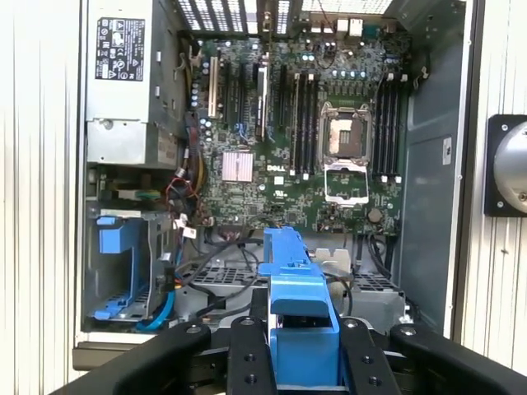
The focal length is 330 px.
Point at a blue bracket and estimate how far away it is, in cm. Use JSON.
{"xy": [305, 353], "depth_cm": 10.6}
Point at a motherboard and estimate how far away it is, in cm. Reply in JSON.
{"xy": [300, 115], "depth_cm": 48.7}
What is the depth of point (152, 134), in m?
0.364
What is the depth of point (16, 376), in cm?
53.0
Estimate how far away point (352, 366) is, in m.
0.090
